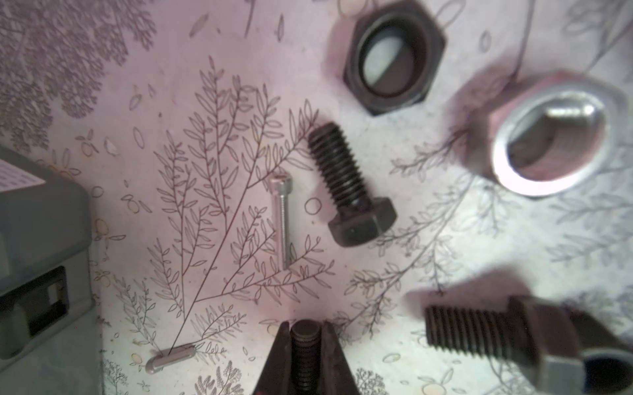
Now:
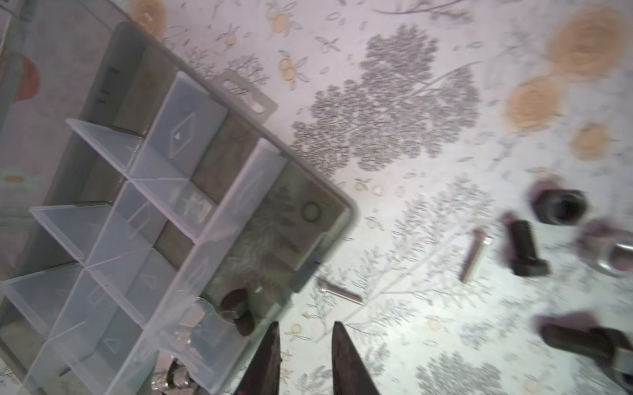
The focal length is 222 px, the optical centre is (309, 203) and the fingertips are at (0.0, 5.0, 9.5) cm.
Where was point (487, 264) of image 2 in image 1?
[310, 226]
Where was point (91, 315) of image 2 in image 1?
out of view
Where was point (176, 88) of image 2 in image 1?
out of view
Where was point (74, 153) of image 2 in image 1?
out of view
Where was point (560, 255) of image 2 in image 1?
[428, 175]
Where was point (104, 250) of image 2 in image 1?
out of view
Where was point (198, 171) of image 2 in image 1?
out of view
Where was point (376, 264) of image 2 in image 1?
[169, 264]
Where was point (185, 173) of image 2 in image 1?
out of view
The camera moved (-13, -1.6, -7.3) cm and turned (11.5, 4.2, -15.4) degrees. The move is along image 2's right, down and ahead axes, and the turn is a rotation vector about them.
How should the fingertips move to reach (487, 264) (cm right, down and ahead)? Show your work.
In image 1: (310, 226)
Lens distortion: small
Corrected for the turn = (310, 226) rotated by (-11.5, -4.2, 15.4) degrees = (281, 269)
Shift in x = 281 - 487 = -206 px
Pixels from centre = 281 - 309 = -28 px
Depth = (focal length * move right - pixels from centre * move ahead) / shift = (222 * (-13) - (-28) * (-7.3)) / (-206) = (-2886 - 204.4) / (-206) = -3090.4 / (-206) = 15.0 cm
Right of the camera: about 12.0 cm
Down from the camera: about 3.8 cm
From the fingertips = (right, down, depth) - fingertips = (12.0, 3.8, 15.0) - (0.0, 5.0, 9.5) = (12.0, -1.2, 5.5) cm
Would closing now pinch that exact spot? no
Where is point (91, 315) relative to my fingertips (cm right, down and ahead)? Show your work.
In image 1: out of view, so can't triangulate
Depth by eye: about 18.9 cm
Right of the camera: about -18.6 cm
Down from the camera: about 8.9 cm
From the fingertips = (right, down, depth) - fingertips = (-18.6, 8.9, 18.9) - (0.0, 5.0, 9.5) = (-18.6, 3.9, 9.4) cm
Would closing now pinch that exact spot? no
